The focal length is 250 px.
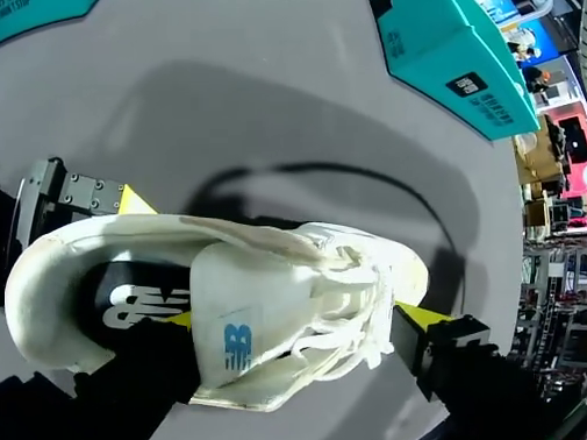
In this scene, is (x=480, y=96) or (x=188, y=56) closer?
(x=188, y=56)

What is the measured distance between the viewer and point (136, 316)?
0.381ft

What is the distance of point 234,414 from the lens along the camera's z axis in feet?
0.56

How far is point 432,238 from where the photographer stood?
286mm

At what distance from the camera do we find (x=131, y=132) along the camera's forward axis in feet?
0.52

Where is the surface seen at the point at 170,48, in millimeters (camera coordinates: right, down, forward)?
(-119, -160, 169)

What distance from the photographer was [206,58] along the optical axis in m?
0.18

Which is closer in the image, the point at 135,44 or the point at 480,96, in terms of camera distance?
the point at 135,44

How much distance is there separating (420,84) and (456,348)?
35.6 centimetres

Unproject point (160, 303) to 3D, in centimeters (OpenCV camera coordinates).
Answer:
(-8.0, 5.0, 12.8)

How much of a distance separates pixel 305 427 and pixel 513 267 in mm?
628

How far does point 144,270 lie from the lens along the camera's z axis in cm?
12.7

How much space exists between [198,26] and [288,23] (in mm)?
105

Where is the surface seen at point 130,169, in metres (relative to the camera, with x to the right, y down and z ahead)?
(-0.126, -0.038, 0.157)

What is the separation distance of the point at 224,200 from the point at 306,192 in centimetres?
7.1

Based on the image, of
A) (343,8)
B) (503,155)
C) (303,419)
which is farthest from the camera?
(503,155)

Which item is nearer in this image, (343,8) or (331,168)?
(331,168)

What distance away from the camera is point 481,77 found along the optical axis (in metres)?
0.23

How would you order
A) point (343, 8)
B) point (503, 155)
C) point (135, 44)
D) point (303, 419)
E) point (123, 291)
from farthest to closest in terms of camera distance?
point (503, 155) → point (343, 8) → point (303, 419) → point (135, 44) → point (123, 291)

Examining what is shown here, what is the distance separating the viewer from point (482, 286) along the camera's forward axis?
1.160 ft

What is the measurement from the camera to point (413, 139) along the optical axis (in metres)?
0.28

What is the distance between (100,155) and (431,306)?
15.82 inches

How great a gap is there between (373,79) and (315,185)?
6.80 inches
